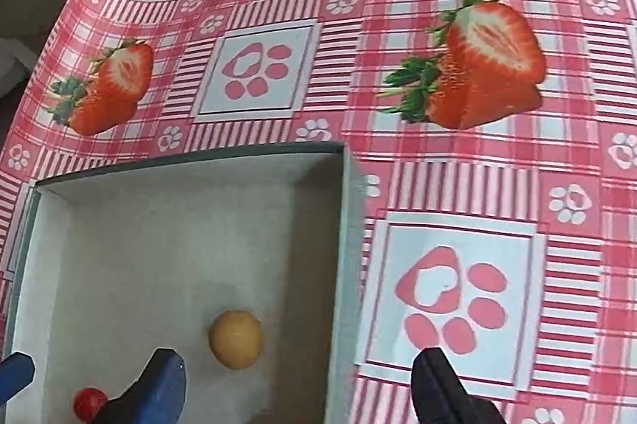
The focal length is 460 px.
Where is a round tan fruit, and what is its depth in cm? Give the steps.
Position in the image: (235, 333)
Endpoints: (235, 310), (235, 369)
Apparent size = 369 - 310 = 59 px
Actual size ~ 2.6 cm
Depth = focal length * actual size / apparent size = 460 * 2.6 / 59 = 20.3 cm
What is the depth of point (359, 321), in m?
0.192
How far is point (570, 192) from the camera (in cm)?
16.7
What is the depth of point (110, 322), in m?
0.242
